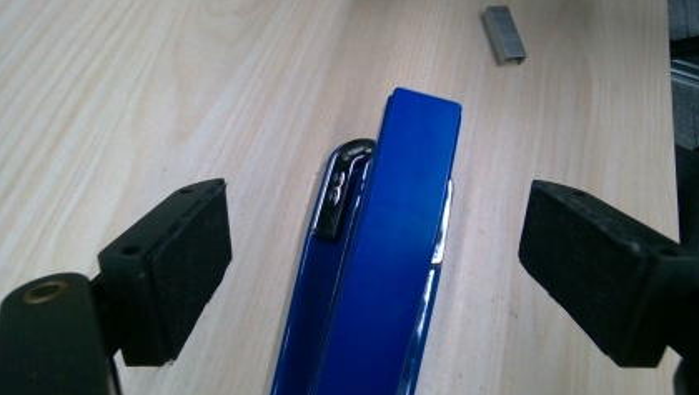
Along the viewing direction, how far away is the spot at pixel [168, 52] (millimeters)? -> ~182 millimeters
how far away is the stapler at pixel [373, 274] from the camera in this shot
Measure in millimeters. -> ~103 millimeters
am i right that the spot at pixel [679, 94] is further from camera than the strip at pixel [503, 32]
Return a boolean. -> True
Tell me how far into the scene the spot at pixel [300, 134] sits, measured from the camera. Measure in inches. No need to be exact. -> ~7 inches
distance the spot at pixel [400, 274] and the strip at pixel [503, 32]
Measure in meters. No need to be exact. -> ~0.16 meters
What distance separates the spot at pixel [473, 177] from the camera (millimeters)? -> ~173 millimeters
